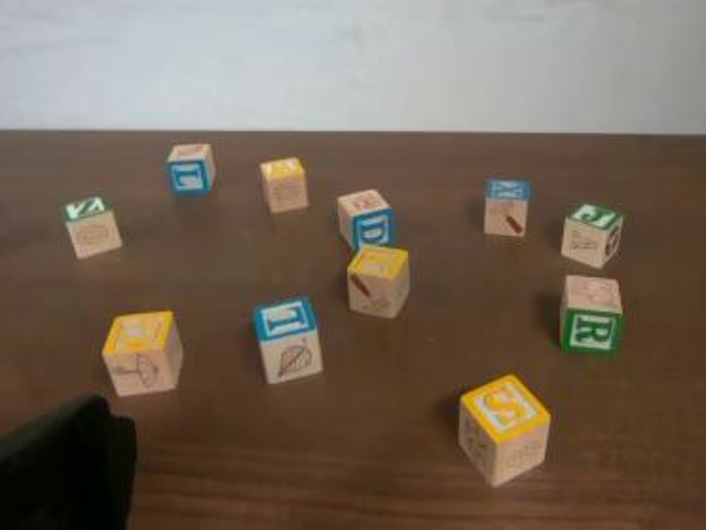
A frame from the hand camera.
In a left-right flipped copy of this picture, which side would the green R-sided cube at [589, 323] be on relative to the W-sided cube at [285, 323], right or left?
left
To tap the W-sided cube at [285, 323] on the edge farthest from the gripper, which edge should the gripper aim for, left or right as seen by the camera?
left
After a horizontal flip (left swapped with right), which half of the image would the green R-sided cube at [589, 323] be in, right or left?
left
